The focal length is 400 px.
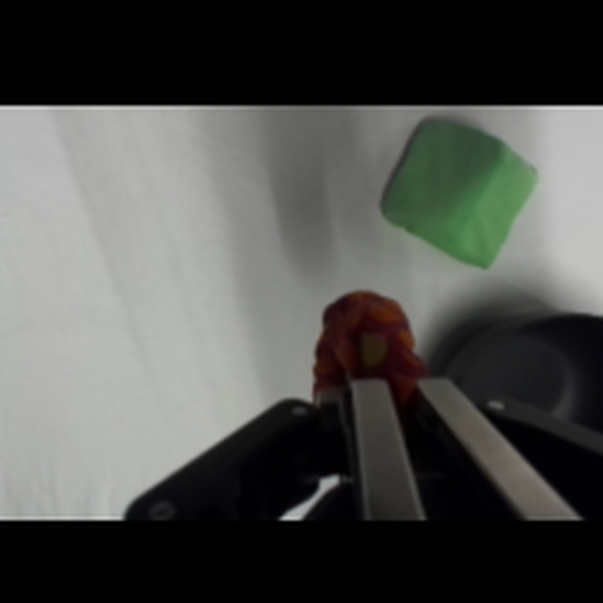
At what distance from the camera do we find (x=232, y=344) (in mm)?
350

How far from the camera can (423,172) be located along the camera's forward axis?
0.295 metres

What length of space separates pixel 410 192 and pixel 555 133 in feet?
0.401

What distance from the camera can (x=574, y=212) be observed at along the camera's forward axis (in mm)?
325

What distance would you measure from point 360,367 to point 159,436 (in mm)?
307

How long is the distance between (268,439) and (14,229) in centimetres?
33.6

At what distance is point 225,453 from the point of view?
0.092 m

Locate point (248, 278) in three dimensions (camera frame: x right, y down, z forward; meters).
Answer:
(-0.045, -0.019, 0.336)

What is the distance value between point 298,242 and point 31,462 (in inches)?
13.30

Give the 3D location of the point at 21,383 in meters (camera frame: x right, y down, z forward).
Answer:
(-0.259, 0.076, 0.358)

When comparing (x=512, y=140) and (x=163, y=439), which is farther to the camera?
(x=163, y=439)

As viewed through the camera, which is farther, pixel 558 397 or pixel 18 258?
pixel 558 397

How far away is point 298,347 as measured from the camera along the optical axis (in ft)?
1.150

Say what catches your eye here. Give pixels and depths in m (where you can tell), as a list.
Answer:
- red ball [367, 337]
- black bowl [571, 370]: 0.350 m

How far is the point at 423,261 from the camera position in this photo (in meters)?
0.334

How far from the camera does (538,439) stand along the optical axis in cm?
9.7

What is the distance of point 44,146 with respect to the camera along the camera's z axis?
310 mm

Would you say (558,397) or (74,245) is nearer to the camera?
(74,245)
